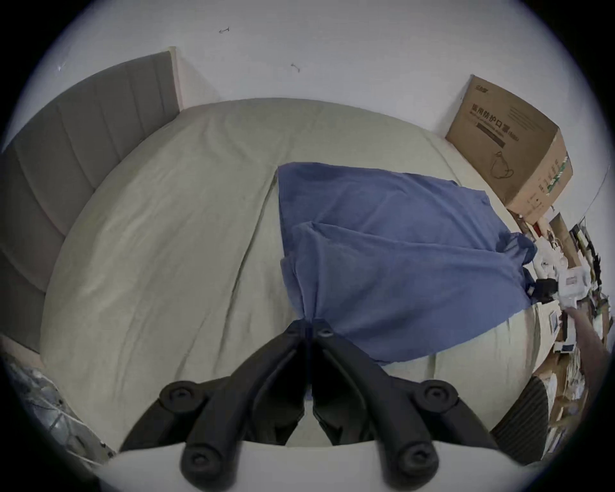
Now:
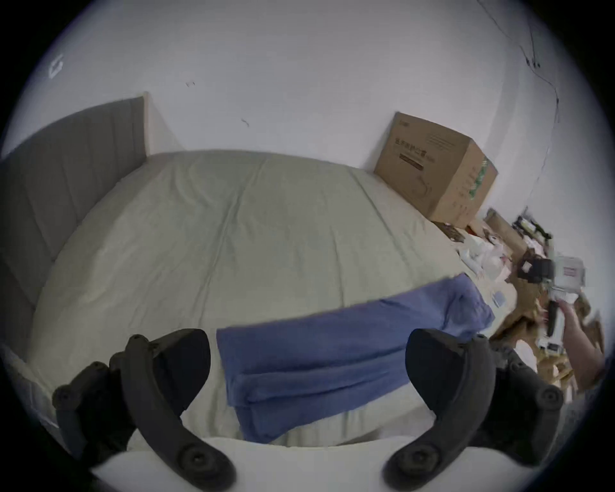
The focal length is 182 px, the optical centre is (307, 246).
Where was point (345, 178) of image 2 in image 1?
[418, 140]
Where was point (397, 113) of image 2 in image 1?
[473, 77]
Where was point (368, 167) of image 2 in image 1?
[440, 131]
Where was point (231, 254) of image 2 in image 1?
[275, 235]
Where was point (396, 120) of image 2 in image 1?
[472, 84]
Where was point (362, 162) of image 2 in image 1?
[432, 125]
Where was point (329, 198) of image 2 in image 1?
[408, 160]
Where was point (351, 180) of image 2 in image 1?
[425, 143]
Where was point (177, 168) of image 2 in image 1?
[212, 119]
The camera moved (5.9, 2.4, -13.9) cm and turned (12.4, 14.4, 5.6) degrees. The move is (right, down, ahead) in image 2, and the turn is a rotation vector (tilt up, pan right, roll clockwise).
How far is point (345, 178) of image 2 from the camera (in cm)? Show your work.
Match in image 1: (418, 140)
Lens distortion: too large to triangulate
Depth by eye ≈ 90.4 cm
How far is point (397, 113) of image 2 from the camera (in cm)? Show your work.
Match in image 1: (473, 77)
Lens distortion: too large to triangulate
Depth by eye ≈ 94.0 cm
